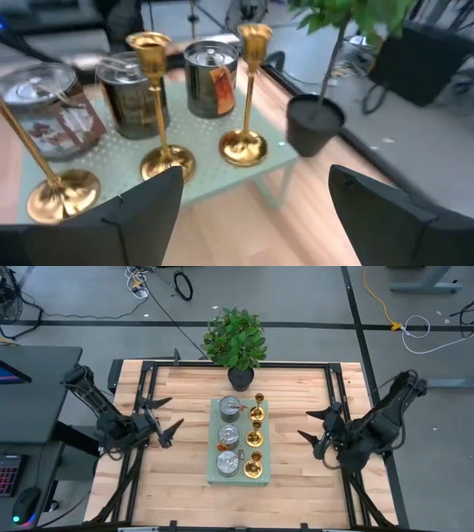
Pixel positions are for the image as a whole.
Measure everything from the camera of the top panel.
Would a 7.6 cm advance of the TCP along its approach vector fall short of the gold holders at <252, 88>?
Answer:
yes
